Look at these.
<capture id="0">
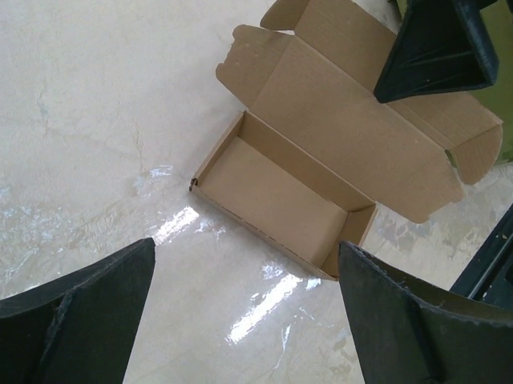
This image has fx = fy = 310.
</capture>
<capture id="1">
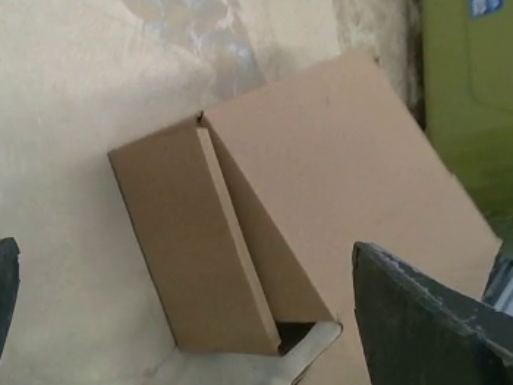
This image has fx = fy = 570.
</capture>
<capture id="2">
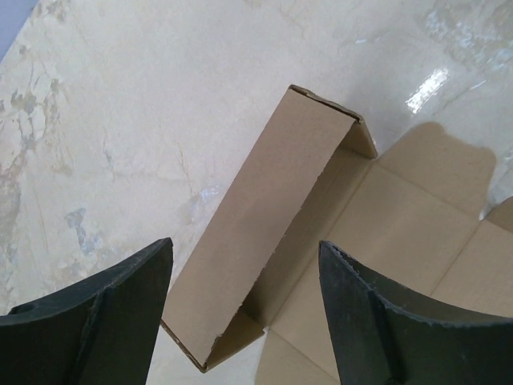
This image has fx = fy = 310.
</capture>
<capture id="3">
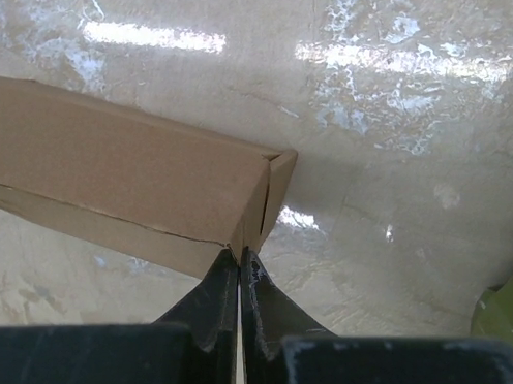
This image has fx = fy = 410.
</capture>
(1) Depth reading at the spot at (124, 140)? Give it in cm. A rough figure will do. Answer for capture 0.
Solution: 34 centimetres
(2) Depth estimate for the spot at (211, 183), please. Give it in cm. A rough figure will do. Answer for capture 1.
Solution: 21 centimetres
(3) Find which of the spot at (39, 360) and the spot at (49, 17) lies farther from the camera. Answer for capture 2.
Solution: The spot at (49, 17)
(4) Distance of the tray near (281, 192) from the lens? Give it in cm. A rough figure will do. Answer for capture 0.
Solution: 37 centimetres
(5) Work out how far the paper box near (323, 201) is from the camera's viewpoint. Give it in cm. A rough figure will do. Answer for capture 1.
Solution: 24 centimetres
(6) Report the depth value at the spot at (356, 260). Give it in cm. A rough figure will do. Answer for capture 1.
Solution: 14 centimetres
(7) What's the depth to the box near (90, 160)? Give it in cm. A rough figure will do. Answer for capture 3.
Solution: 14 centimetres
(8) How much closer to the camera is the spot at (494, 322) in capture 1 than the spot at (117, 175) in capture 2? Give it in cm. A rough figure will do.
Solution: 25 centimetres
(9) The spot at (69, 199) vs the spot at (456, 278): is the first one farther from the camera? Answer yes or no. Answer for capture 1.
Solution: No
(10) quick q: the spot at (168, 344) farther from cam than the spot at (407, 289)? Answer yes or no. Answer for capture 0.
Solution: Yes
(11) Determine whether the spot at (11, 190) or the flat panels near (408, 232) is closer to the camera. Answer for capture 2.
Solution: The flat panels near (408, 232)
